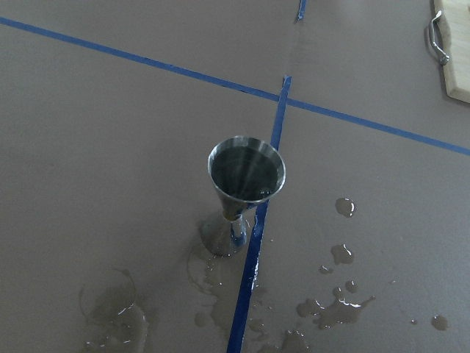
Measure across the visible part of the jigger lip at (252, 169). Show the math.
True size ≈ 4.8 cm
Endpoints: (208, 169), (285, 169)
Size in the image = 285 − 208 = 77 px
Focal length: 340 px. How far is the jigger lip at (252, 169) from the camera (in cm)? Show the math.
Depth = focal length × true size ÷ size in the image = 340 × 4.8 ÷ 77 = 21.2 cm
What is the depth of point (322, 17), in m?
0.491
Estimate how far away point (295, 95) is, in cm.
40.5
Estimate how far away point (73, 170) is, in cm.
31.3
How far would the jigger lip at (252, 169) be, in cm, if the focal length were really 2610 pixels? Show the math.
Depth = focal length × true size ÷ size in the image = 2610 × 4.8 ÷ 77 = 162.7 cm
